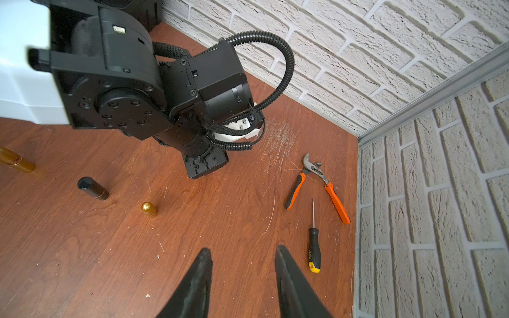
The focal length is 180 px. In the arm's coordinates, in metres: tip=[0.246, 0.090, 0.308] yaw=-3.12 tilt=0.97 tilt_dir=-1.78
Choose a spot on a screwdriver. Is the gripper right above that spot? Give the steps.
Screwdriver: pixel (313, 253)
Going straight down, the gripper lands at: (196, 254)
Gap right in the picture ≈ 0.258 m
Gap up in the picture ≈ 0.005 m
Picture right, in the arm's axes = (cos(yaw), sin(yaw)) = (cos(-3.12), sin(-3.12)) = (-1.000, -0.022)
Picture up, in the arm's axes = (-sin(yaw), cos(yaw)) = (0.022, -1.000)
Move = gap right · picture right + gap up · picture up = 0.258 · (-1.000, -0.022) + 0.005 · (0.022, -1.000) = (-0.258, -0.011) m
Goal = tip + move = (0.246, 0.090) + (-0.258, -0.011) = (-0.012, 0.079) m
Distance to move = √((-0.258)² + (-0.011)²) = 0.258 m
Lined up (within 0.02 m)? 0.258 ≥ 0.02, so no
